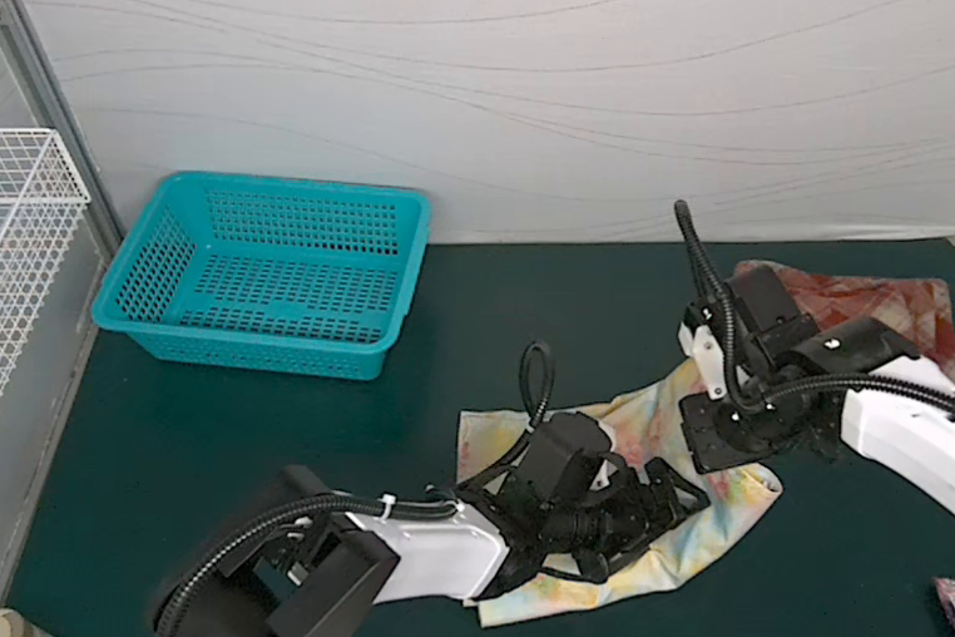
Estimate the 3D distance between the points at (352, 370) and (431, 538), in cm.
48.8
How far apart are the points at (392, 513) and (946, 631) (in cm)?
62.8
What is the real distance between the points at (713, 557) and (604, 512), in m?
0.14
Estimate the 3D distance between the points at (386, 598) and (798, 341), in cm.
35.4
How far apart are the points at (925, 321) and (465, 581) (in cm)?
74.7
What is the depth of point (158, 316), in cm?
113.1
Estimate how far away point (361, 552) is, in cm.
51.8
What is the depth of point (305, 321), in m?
1.16
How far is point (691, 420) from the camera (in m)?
0.78
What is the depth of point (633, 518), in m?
0.82
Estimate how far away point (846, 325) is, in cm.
64.2
